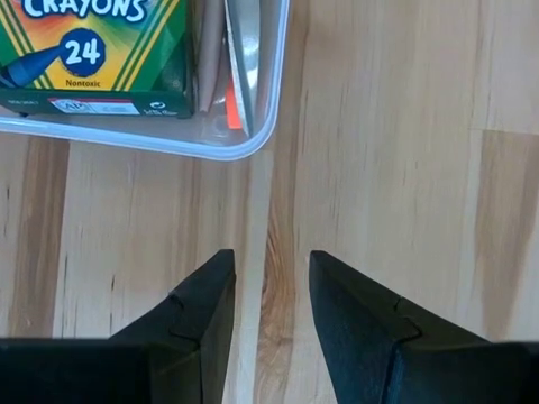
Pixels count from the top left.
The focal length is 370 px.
What is the yellow-green crayon box located at (83,56)'s position relative to the fingertips, in the tool frame? In centimeters, please. No need to be exact. Positive means right and up and forward.
-6, 6, 4

